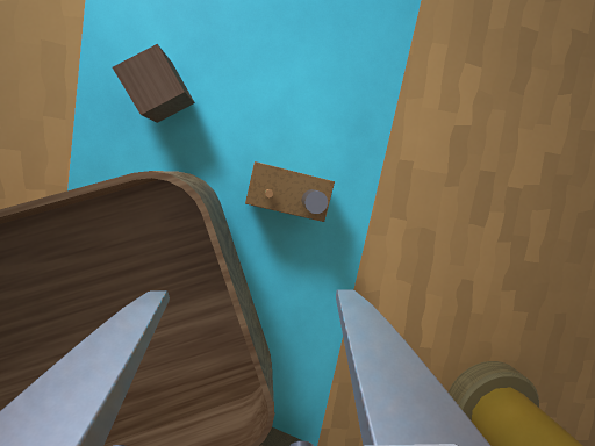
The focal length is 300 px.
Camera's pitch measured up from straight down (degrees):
11
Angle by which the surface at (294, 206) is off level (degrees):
0
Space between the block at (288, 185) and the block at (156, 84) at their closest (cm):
6.5
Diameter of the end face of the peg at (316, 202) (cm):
1.6
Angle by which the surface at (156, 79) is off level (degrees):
0
